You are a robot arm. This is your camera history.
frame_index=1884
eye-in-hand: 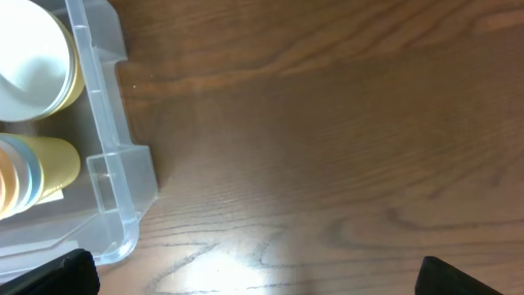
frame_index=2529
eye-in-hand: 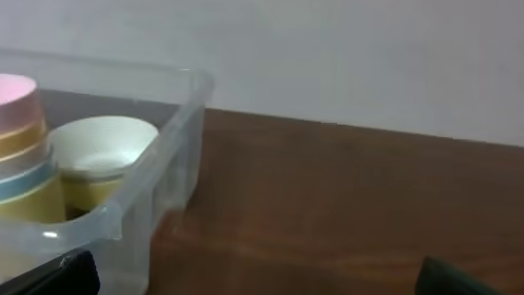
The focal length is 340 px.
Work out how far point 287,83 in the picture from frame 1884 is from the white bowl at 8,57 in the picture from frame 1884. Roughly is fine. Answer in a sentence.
Between point 287,83 in the picture from frame 1884 and the white bowl at 8,57 in the picture from frame 1884, the distance is 296 mm.
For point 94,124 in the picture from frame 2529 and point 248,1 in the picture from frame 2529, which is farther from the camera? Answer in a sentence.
Looking at point 94,124 in the picture from frame 2529 and point 248,1 in the picture from frame 2529, the one further back is point 248,1 in the picture from frame 2529.
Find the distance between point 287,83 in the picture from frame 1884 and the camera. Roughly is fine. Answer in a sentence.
The distance between the lens and point 287,83 in the picture from frame 1884 is 391 mm.
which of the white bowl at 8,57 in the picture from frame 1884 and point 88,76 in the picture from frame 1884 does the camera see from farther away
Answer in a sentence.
Of the white bowl at 8,57 in the picture from frame 1884 and point 88,76 in the picture from frame 1884, the one farther from the camera is the white bowl at 8,57 in the picture from frame 1884.
